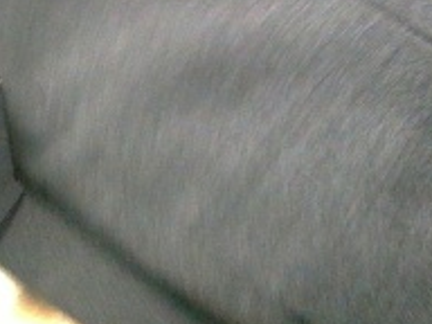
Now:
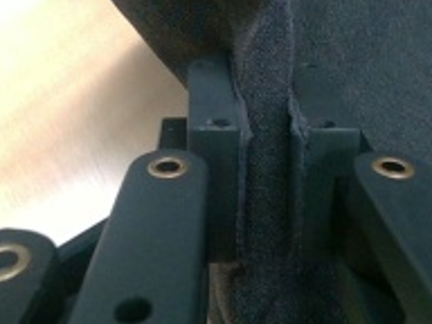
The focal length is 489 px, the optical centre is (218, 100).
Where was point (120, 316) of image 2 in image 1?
on the gripper
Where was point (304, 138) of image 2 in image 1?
moved
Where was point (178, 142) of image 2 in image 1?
on the gripper
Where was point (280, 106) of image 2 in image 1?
moved
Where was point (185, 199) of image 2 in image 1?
on the gripper
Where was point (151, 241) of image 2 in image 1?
on the gripper
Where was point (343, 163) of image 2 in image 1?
on the gripper
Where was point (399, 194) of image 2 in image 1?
on the gripper
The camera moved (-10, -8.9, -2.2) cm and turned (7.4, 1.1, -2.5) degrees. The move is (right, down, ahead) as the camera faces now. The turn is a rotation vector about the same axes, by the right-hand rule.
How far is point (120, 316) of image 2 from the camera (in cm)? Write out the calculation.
In image 1: it moves with the camera, so can't triangulate
Depth by eye ≈ 5.1 cm
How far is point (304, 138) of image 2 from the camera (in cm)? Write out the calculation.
In image 1: it moved, so can't triangulate
Depth by eye ≈ 8.2 cm
